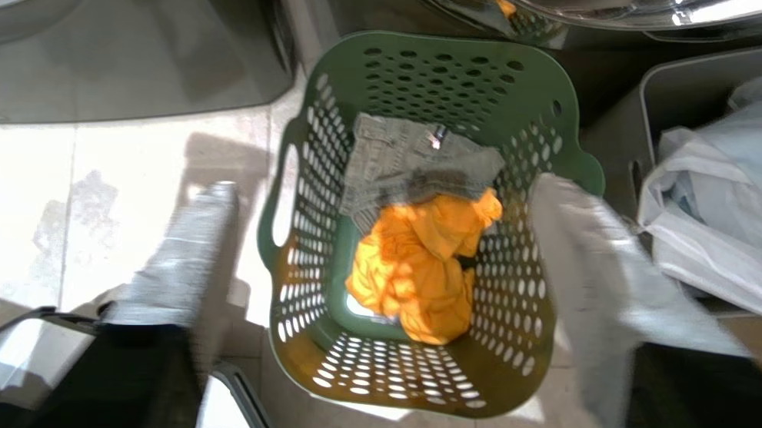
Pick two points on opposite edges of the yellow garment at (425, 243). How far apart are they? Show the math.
Real span ≈ 20.2 cm
Edge pixels: (402, 323), (439, 195)
Span in the image = √((439 - 402)² + (323 - 195)²) = 133 px
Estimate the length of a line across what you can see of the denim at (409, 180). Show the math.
Real span ≈ 19.3 cm
Edge pixels: (346, 170), (482, 193)
Span in the image = √((482 - 346)² + (193 - 170)²) = 138 px
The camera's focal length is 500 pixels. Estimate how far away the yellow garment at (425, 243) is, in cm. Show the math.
Distance = focal length × real span / span in the image = 500 × 20.2 / 133 = 75.9 cm
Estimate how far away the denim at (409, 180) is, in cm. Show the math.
Distance = focal length × real span / span in the image = 500 × 19.3 / 138 = 69.9 cm
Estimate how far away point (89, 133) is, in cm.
86.7
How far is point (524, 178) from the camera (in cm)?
63.8
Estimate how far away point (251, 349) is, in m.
0.801
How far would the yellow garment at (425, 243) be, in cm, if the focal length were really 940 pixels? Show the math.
Distance = focal length × real span / span in the image = 940 × 20.2 / 133 = 142.8 cm
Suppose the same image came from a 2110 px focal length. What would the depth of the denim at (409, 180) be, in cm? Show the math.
Distance = focal length × real span / span in the image = 2110 × 19.3 / 138 = 295.1 cm
